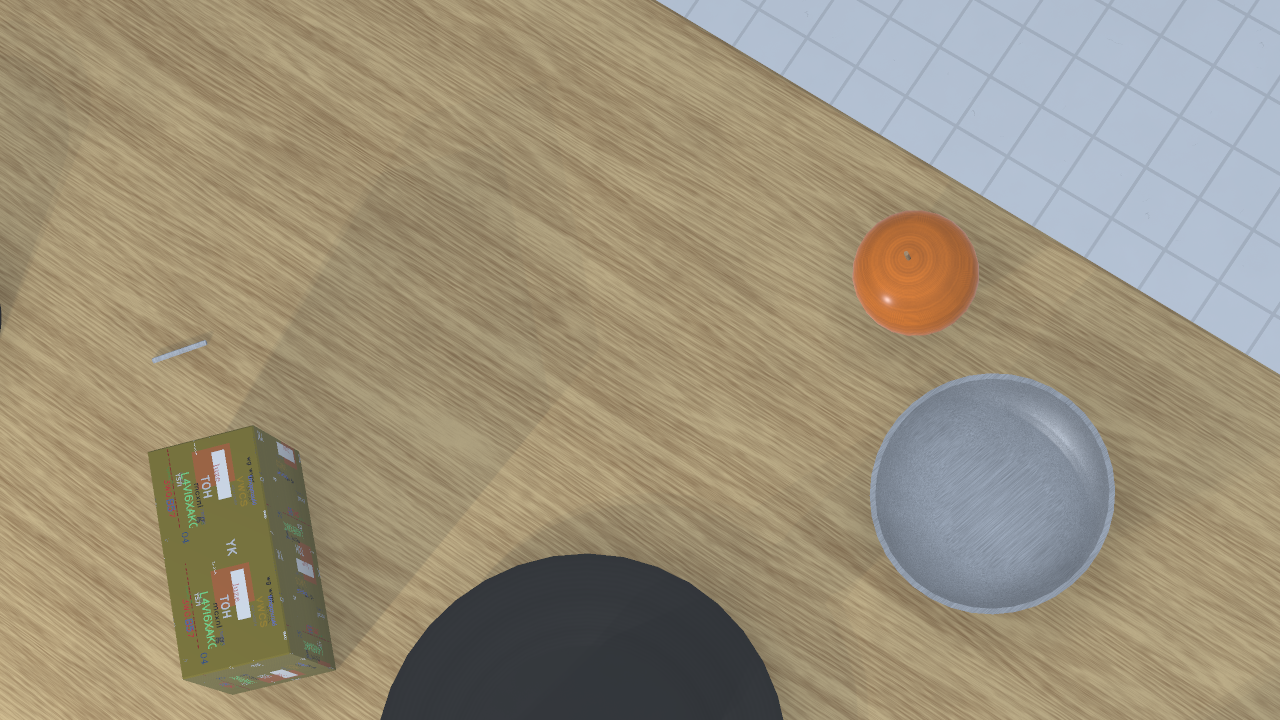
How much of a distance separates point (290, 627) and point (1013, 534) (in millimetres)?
398

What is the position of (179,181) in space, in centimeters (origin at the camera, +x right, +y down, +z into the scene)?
(-27.7, -10.8, 168.5)

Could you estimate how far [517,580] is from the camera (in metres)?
1.567

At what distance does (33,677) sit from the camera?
1.634 m

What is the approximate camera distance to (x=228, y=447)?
155.5cm

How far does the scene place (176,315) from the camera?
1.666 meters

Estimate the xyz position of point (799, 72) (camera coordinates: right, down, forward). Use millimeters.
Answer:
(148, -267, 2595)

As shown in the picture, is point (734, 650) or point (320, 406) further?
point (320, 406)

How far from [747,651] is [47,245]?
1.655 feet

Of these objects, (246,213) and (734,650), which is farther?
(246,213)

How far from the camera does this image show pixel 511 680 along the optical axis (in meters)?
1.567

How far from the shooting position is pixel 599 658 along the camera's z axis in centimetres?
155.9

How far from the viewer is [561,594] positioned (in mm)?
1563

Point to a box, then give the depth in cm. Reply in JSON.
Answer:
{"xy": [240, 561], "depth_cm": 153.8}

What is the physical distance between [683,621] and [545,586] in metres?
0.081

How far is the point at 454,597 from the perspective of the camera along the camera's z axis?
1589 millimetres

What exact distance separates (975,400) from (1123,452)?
0.086 m

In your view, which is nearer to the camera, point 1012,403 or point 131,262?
point 1012,403
